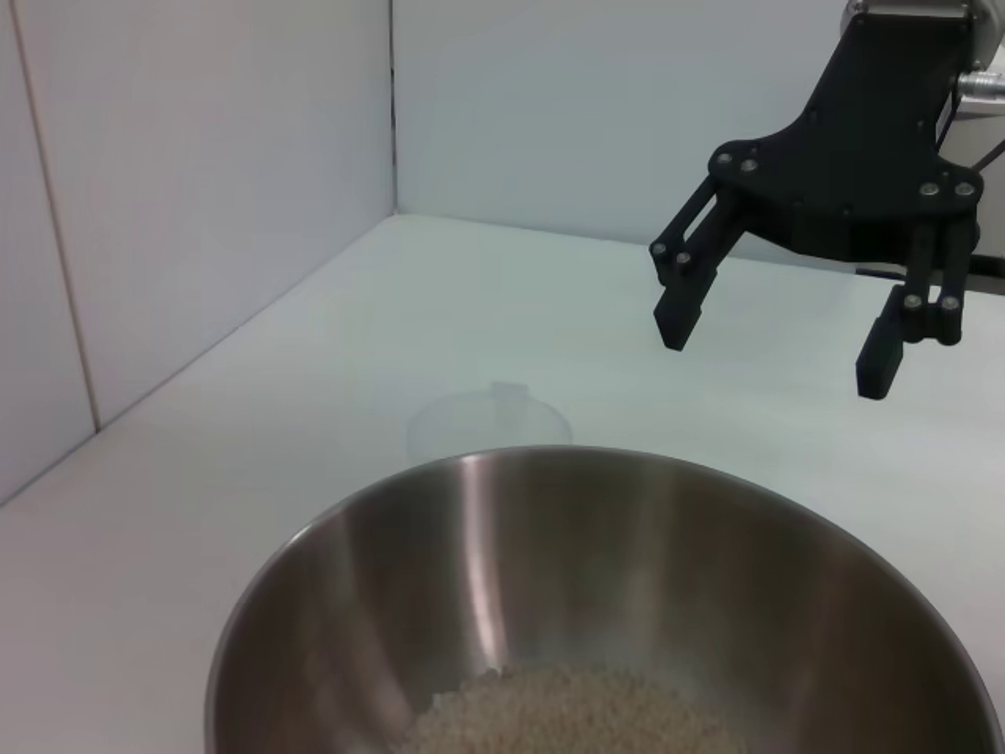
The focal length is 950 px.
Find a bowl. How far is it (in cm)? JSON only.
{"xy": [628, 583], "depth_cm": 38.5}
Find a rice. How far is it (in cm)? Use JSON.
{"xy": [566, 715], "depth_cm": 36.6}
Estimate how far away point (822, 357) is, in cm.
63.8
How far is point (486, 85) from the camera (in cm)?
78.2
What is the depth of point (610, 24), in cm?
73.2
